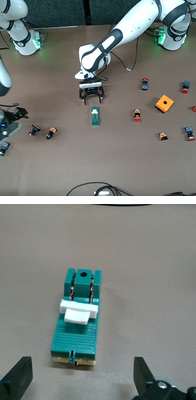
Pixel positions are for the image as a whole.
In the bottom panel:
<question>checking depth order, the spot at pixel 51,242 or the white handle near 79,312 nearer the camera?</question>
<answer>the white handle near 79,312</answer>
<question>What's the depth to the switch near 77,329?</question>
<answer>~17.4 centimeters</answer>
<question>What is the depth value of the spot at pixel 31,217?</question>
<answer>~39.9 centimeters</answer>
